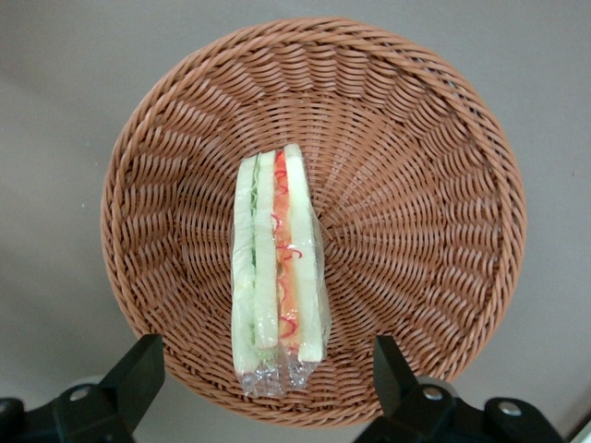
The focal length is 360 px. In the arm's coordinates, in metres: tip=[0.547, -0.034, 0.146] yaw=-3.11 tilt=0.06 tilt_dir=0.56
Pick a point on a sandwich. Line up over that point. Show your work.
Sandwich: pixel (277, 268)
Spot straight below the gripper: (278, 311)
Offset right in the image ≈ -0.001 m
Offset up in the image ≈ 0.018 m
Image right, in the arm's axes = (cos(yaw), sin(yaw)) = (cos(-3.11), sin(-3.11)) = (-1.000, -0.032)
Image up, in the arm's axes = (-sin(yaw), cos(yaw)) = (0.032, -1.000)
Move = offset right × image right + offset up × image up = -0.001 × (-1.000, -0.032) + 0.018 × (0.032, -1.000) = (0.002, -0.018) m
Target = tip + move = (0.547, -0.034) + (0.002, -0.018) = (0.549, -0.052) m
Length of the move = √(0.002² + (-0.018)²) = 0.018 m
Lined up before the move (within 0.02 m)? 0.018 < 0.02, so yes
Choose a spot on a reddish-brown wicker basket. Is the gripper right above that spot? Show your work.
Reddish-brown wicker basket: pixel (443, 167)
Spot straight below the gripper: (278, 311)
Offset right in the image ≈ 0.117 m
Offset up in the image ≈ 0.072 m
Image right, in the arm's axes = (cos(yaw), sin(yaw)) = (cos(-3.11), sin(-3.11)) = (-1.000, -0.032)
Image up, in the arm's axes = (-sin(yaw), cos(yaw)) = (0.032, -1.000)
Move = offset right × image right + offset up × image up = 0.117 × (-1.000, -0.032) + 0.072 × (0.032, -1.000) = (-0.115, -0.076) m
Target = tip + move = (0.547, -0.034) + (-0.115, -0.076) = (0.432, -0.110) m
Length of the move = √((-0.115)² + (-0.076)²) = 0.138 m
Lined up (within 0.02 m)? 0.138 ≥ 0.02, so no
